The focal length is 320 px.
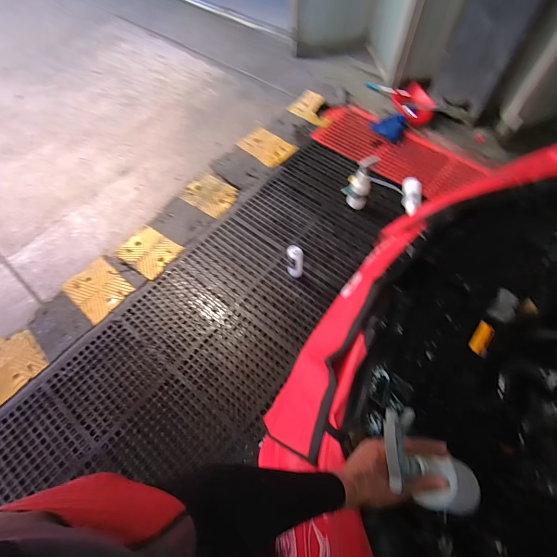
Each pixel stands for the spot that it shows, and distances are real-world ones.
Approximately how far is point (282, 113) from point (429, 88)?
0.94 metres

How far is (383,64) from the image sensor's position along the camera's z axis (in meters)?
2.11

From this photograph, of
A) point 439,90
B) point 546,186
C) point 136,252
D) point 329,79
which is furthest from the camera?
point 329,79

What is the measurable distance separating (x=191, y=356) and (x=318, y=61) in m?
2.27

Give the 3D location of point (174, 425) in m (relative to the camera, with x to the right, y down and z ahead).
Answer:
(-0.417, 0.589, 1.285)

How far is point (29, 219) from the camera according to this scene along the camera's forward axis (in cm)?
180.7

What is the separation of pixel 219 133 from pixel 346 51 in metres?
1.16

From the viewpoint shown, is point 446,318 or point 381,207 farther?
point 381,207

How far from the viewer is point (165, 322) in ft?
4.91

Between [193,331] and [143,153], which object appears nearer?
[193,331]

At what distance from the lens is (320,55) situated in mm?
2392

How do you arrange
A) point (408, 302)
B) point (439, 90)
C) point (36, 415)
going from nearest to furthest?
point (408, 302), point (36, 415), point (439, 90)

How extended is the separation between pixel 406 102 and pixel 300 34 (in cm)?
93.7

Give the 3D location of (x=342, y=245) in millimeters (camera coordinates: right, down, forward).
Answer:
(331, -169, 1660)

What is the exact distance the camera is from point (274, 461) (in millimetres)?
745

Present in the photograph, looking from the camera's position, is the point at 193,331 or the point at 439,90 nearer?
the point at 193,331

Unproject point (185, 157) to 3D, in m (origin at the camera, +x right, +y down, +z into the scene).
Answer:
(-0.585, -0.757, 2.001)

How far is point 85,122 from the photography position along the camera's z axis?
214.7cm

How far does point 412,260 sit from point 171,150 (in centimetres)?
179.7

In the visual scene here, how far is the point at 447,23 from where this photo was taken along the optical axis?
5.996 ft

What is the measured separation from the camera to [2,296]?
1574 mm

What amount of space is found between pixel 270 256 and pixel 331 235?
34.9 centimetres

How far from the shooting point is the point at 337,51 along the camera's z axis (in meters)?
2.36
